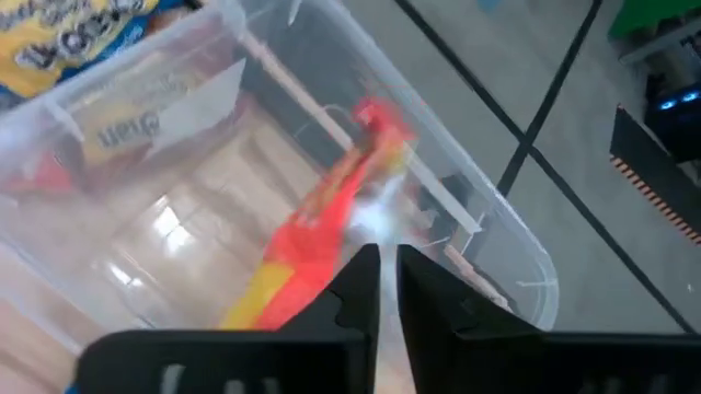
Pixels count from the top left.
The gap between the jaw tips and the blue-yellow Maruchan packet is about 232mm.
